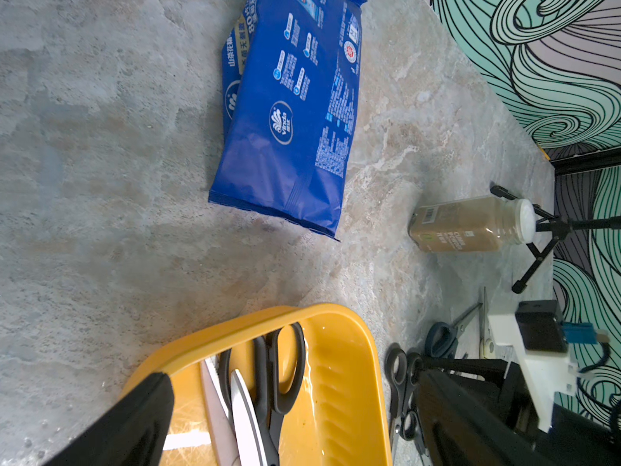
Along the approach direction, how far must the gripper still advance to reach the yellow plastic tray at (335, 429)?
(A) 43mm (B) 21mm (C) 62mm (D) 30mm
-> (C) 62mm
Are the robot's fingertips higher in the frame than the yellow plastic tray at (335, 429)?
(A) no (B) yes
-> (B) yes
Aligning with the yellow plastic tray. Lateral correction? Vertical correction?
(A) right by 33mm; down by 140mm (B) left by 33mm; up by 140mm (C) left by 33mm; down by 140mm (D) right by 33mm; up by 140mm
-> (A) right by 33mm; down by 140mm
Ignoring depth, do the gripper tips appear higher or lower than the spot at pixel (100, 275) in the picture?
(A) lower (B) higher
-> (A) lower
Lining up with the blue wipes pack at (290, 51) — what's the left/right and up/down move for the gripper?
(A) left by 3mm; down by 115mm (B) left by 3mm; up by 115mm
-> (B) left by 3mm; up by 115mm
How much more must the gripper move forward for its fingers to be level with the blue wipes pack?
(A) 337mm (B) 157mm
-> (B) 157mm
